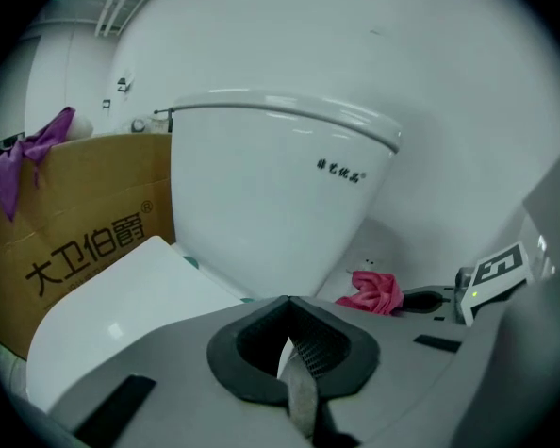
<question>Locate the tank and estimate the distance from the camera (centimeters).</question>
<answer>(x=268, y=203), 17 centimetres</answer>
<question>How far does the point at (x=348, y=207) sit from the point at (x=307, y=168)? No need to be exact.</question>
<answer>~6 centimetres.</answer>
